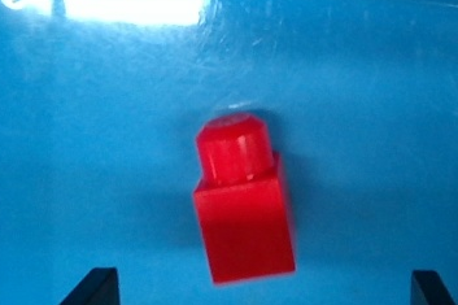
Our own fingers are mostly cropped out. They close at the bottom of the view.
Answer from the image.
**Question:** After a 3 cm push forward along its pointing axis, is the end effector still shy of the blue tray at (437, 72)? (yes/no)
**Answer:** Yes

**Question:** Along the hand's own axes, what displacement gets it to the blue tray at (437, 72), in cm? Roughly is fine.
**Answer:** Right: 7 cm, up: 7 cm and forward: 4 cm

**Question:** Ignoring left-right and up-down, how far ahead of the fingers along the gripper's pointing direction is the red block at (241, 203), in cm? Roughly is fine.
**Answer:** 2 cm

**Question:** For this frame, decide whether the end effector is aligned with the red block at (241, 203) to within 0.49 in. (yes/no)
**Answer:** No

